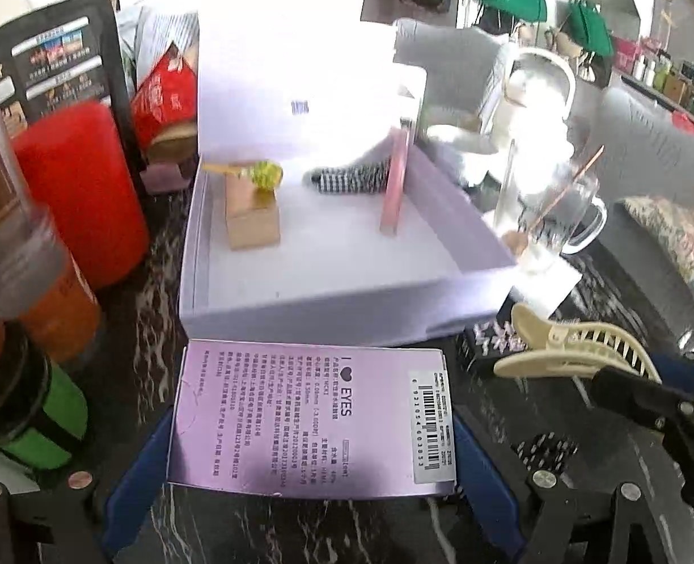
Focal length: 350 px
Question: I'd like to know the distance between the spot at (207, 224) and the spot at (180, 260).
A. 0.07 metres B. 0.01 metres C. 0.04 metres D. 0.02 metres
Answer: C.

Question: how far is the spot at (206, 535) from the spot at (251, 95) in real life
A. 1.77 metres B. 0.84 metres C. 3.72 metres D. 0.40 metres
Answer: D.

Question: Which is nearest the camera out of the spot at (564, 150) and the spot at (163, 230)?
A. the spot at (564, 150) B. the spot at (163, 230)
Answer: B.

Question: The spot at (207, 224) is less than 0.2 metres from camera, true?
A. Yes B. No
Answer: B.

